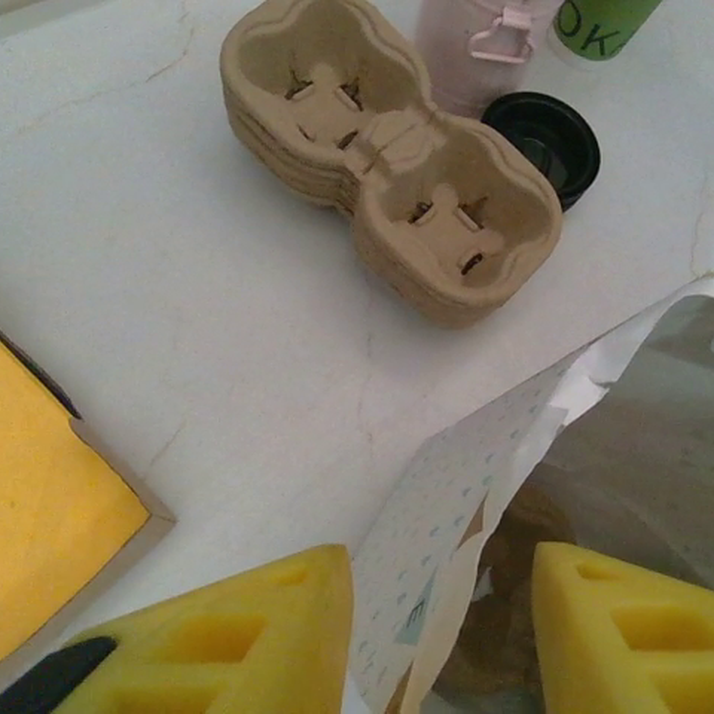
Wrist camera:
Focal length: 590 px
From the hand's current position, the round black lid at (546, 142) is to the right.
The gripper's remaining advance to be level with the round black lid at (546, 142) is 39 centimetres.
